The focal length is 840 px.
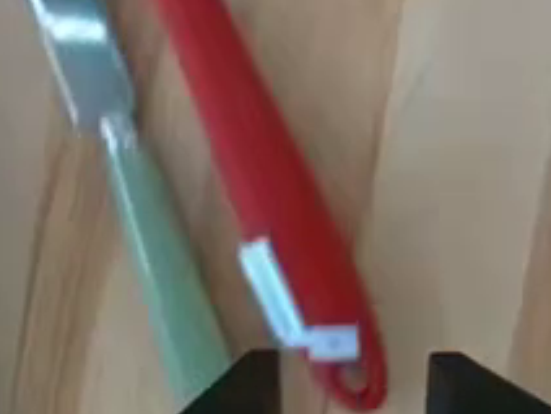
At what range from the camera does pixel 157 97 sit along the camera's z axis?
8.72 inches

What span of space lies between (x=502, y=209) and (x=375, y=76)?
1.89 inches

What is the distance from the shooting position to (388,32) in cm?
21.8

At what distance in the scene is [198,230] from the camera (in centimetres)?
22.3

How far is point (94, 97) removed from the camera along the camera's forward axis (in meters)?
0.22

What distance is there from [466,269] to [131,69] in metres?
0.10

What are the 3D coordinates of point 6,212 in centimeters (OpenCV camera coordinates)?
(-7.2, 0.2, 22.5)

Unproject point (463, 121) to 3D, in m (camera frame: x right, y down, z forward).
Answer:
(0.049, -0.022, 0.219)

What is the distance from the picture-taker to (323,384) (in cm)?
21.5

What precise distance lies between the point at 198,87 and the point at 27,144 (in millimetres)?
50

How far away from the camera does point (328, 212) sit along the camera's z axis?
0.723 feet

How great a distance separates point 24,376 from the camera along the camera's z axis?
227 mm

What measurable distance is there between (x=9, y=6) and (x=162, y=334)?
0.09m

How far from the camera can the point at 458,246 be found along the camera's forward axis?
221 mm

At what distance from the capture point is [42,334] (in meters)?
0.23

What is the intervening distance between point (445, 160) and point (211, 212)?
0.205 feet

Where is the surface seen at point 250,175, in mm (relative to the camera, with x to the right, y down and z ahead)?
(-6, -8, 209)
